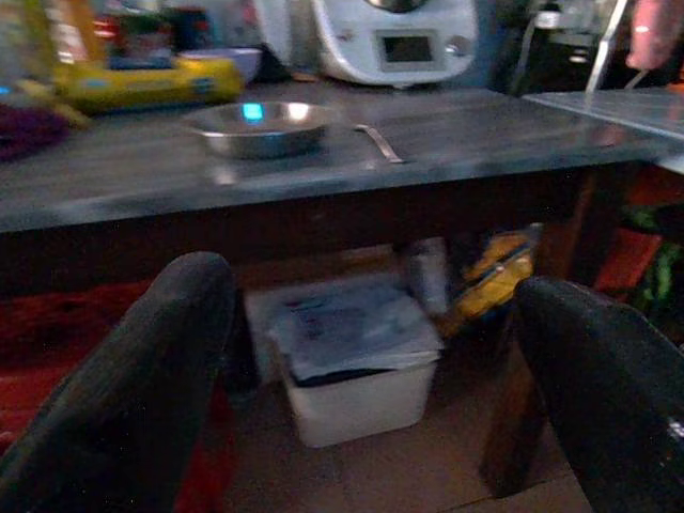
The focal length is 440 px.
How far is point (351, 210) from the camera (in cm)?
43.0
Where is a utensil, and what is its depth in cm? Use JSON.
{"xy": [374, 134], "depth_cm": 49.5}
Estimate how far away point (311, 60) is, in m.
0.86
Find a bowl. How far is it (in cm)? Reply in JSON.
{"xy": [233, 122], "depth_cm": 47.6}
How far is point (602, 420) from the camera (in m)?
0.07
